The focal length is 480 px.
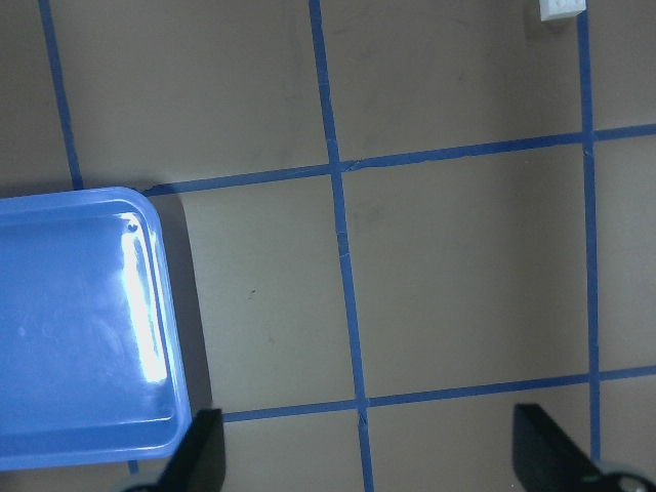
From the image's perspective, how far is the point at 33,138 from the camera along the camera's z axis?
0.448m

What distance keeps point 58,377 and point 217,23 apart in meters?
0.381

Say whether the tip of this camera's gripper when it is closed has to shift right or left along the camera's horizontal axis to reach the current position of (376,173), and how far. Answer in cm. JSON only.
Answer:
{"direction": "right", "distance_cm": 3.2}

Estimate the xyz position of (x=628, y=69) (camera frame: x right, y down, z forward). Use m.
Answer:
(0.275, -0.163, 0.436)

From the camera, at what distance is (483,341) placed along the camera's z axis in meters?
0.478

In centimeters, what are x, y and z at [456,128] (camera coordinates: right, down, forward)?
(11.8, -11.0, 44.5)

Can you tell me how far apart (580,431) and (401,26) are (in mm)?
442

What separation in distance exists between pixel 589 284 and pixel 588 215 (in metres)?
0.068

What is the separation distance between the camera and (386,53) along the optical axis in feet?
1.426

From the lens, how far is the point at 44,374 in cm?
48.2

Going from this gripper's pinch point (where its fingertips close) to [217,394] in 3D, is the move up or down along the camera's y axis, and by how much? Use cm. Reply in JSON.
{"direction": "down", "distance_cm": 9.4}

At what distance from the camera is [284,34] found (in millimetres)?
432

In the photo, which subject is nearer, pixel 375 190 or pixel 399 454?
pixel 375 190

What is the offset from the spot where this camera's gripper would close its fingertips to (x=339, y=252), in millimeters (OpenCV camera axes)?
(-2, -51, 304)

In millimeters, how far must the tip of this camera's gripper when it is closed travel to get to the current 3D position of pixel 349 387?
338

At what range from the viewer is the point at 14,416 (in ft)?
1.607

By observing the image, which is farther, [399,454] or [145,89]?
[399,454]

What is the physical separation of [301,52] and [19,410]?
0.457m

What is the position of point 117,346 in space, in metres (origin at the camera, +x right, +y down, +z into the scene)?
(-0.213, 0.101, 0.478)

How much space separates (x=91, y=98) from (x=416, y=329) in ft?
1.247

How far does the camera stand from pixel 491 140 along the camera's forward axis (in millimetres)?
447

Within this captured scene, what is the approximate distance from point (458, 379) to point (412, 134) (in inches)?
9.81

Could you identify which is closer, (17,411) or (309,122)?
(309,122)

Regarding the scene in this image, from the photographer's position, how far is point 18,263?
0.465 m

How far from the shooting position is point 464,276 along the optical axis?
46.8 centimetres
